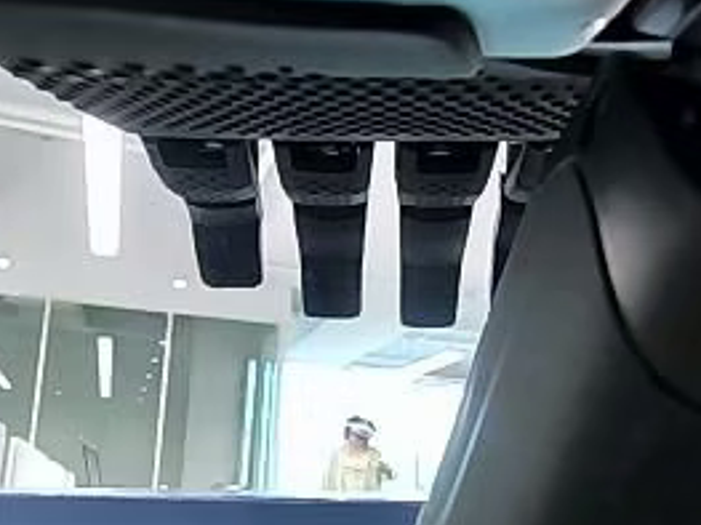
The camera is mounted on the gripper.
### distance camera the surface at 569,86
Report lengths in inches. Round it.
3 inches

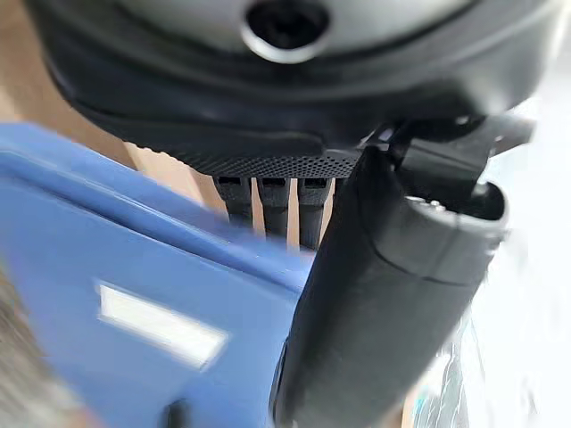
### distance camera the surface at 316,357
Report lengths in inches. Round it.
3 inches

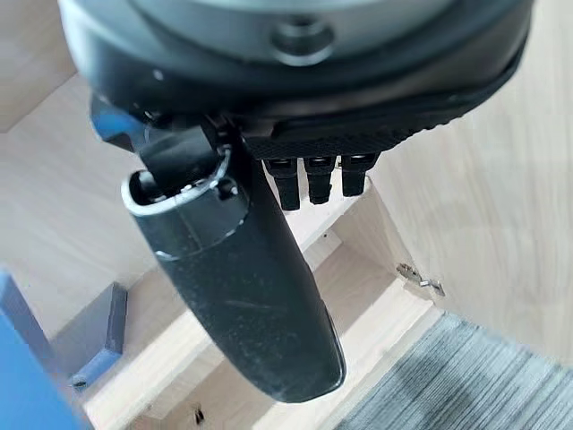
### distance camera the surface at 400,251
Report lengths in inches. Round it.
19 inches

